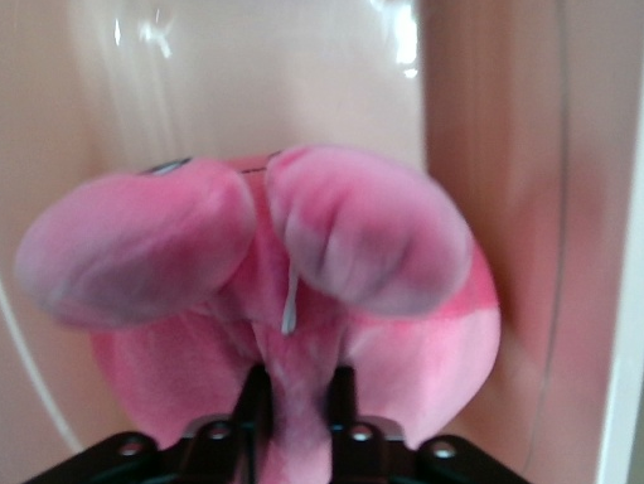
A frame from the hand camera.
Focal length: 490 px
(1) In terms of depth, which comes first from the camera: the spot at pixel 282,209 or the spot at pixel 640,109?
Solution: The spot at pixel 282,209 is closer.
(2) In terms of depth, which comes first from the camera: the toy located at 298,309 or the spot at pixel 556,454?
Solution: The toy located at 298,309 is closer.
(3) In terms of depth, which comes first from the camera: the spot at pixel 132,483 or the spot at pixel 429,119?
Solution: The spot at pixel 132,483 is closer.
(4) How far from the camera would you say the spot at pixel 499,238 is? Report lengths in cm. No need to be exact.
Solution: That's 24 centimeters.
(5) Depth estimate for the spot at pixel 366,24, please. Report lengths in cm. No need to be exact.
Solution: I'd estimate 24 centimeters.
